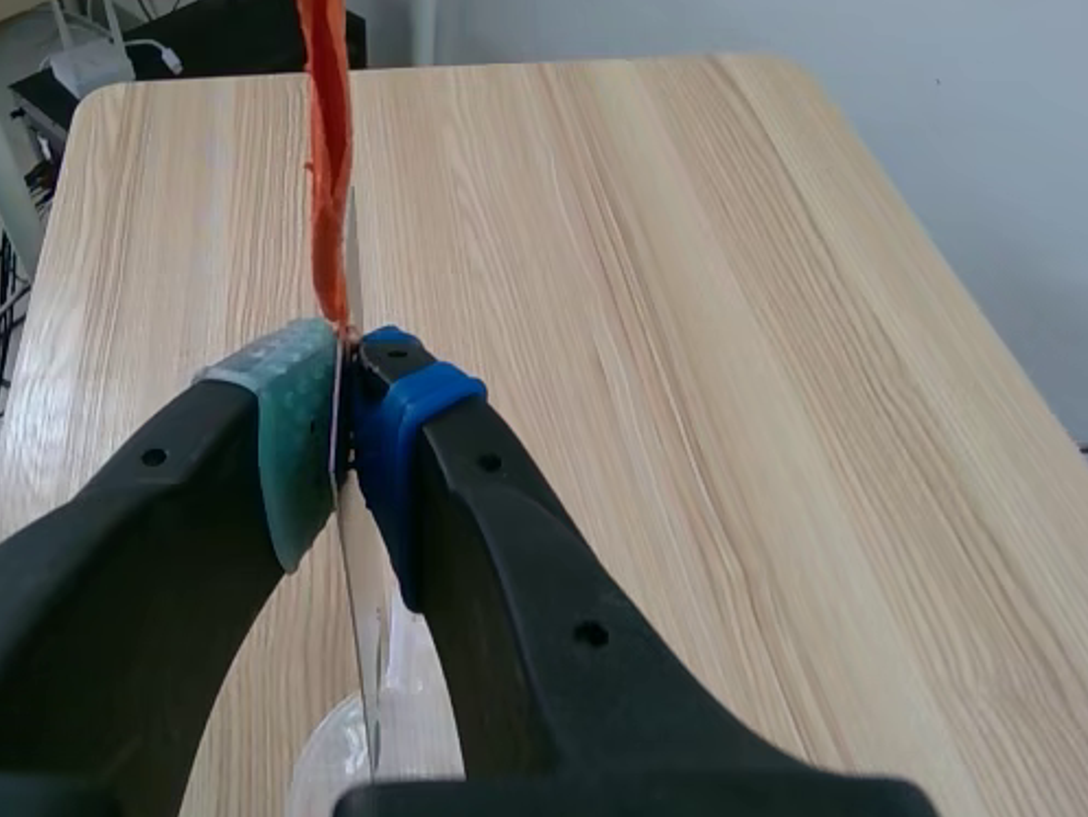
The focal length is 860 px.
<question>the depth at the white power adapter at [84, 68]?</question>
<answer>44.4 inches.</answer>
